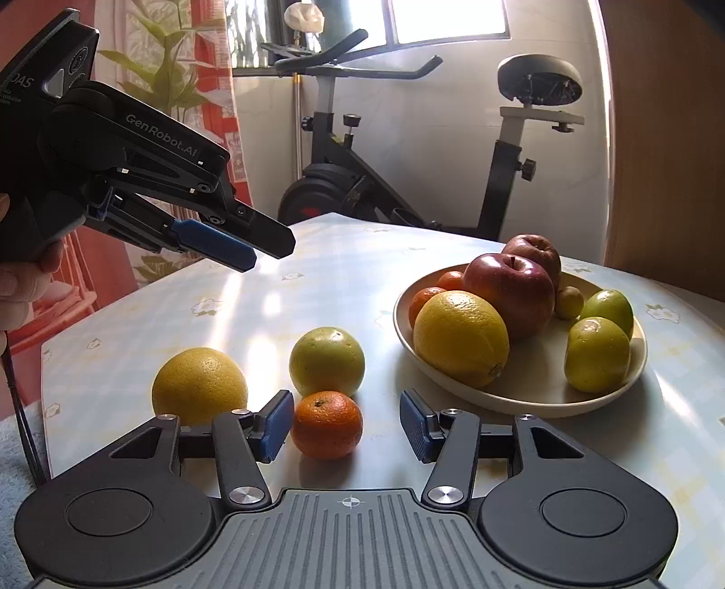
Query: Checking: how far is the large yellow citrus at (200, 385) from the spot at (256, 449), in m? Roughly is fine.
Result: Roughly 0.09 m.
